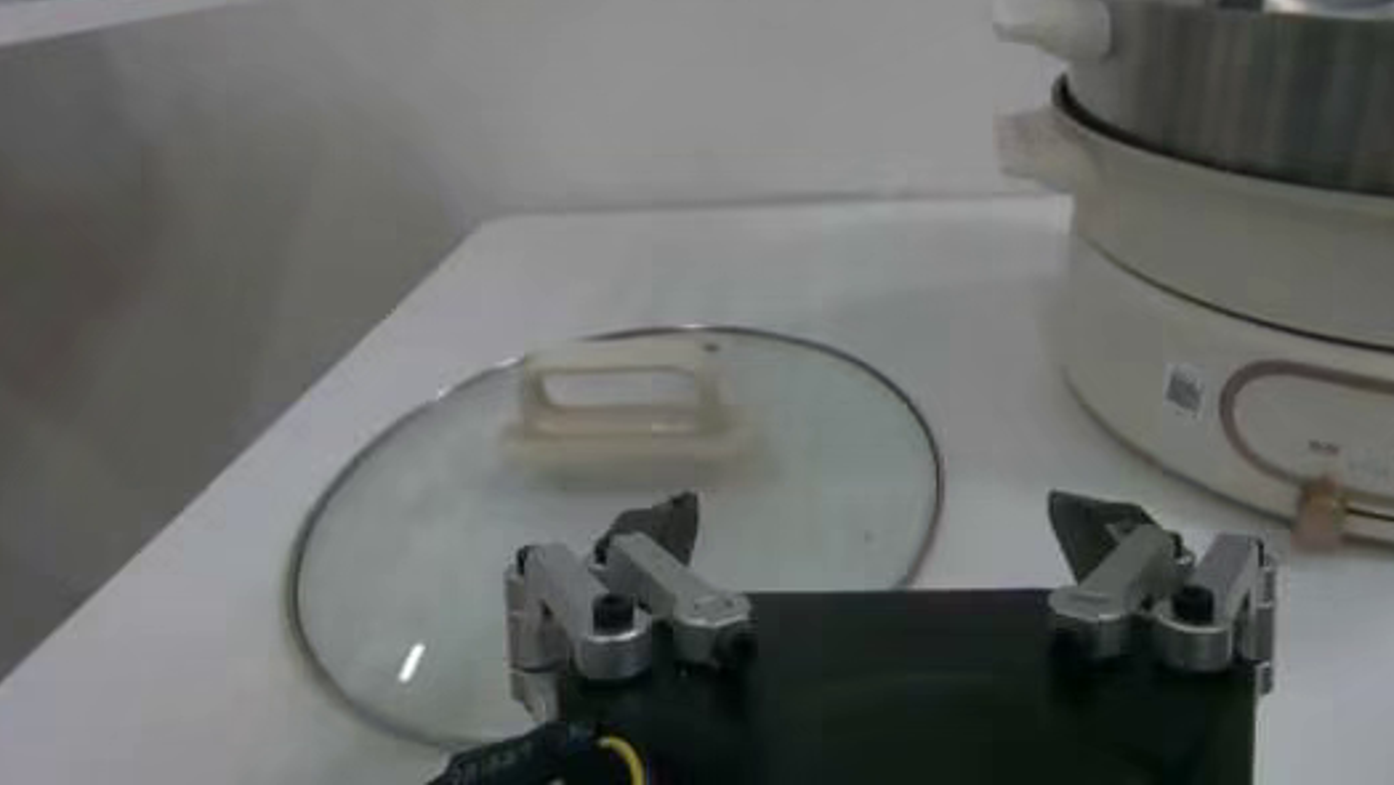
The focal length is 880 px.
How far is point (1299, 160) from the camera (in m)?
0.291
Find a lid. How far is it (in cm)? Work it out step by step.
Location: (506, 467)
Opposite edges: (295, 630), (904, 397)
Span in pixels = sqrt((904 - 295)^2 + (630 - 397)^2) = 652 px
Real span ≈ 28.3 cm
Distance from the camera = focal length * real span / span in pixels = 880 * 28.3 / 652 = 38.2 cm
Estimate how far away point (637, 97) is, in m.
0.707
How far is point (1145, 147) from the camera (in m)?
0.338
